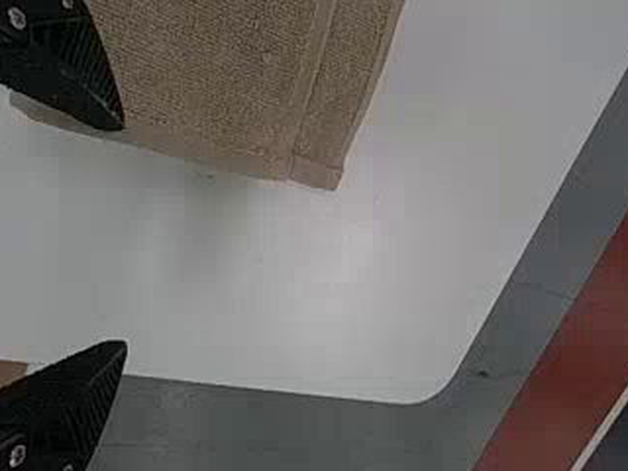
How much further from the camera does the surface at column 487, row 177 appear to be than the surface at column 10, row 120 (cm)? 12.4 centimetres
What distance separates the surface at column 10, row 120 from the surface at column 381, row 240 (cm)? 22.9 centimetres
I'm checking: the surface at column 381, row 240 further than 66 centimetres from the camera? (Y/N) N
Could you estimate how far the surface at column 603, row 336 is from the camera (cm)? 210.1 centimetres
I'd like the distance from the camera to the surface at column 73, row 340. Report lengths in cm. 24.4 centimetres
The surface at column 299, row 299 or the surface at column 548, row 426: which one is farther away from the camera? the surface at column 548, row 426
